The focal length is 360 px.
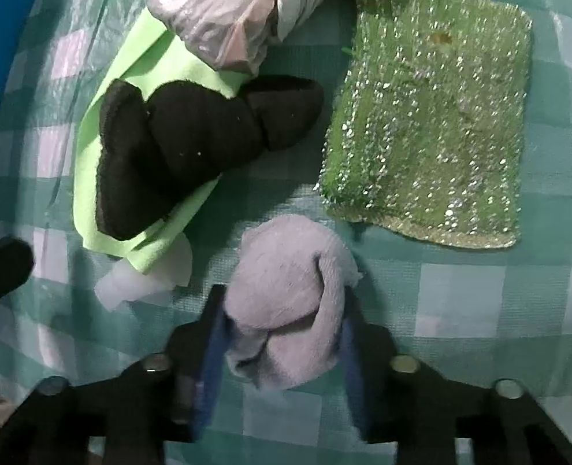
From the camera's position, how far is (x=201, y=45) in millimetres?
99

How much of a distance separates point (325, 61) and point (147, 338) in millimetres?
149

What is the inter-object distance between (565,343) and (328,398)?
0.11 m

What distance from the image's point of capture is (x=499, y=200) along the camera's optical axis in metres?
0.12

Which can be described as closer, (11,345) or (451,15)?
(451,15)

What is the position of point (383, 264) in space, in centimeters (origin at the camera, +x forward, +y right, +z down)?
(13.3, 3.7, 1.3)

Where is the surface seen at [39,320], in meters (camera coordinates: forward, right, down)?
(0.177, -0.151, 0.057)

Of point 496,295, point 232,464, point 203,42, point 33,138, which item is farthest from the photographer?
point 33,138

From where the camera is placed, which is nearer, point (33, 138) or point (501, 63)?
point (501, 63)

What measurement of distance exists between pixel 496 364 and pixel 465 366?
0.01 meters

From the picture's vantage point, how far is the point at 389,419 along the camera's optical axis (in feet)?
0.22

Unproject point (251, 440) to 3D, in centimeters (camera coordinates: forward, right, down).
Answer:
(14.9, -1.6, 10.0)

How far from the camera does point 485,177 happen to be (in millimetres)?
114

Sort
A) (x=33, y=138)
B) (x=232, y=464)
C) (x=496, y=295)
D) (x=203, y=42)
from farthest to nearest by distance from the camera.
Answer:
(x=33, y=138) > (x=232, y=464) > (x=496, y=295) > (x=203, y=42)

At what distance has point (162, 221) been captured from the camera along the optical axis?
12.8 centimetres

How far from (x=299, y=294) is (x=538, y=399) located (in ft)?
0.41

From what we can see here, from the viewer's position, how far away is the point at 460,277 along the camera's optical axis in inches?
4.97

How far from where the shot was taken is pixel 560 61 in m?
0.11

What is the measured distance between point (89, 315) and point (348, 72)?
0.17 metres

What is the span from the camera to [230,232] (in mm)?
146

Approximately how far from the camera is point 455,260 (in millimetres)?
126

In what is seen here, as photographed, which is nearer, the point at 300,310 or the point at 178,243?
the point at 300,310

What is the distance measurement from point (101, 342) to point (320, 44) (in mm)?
180
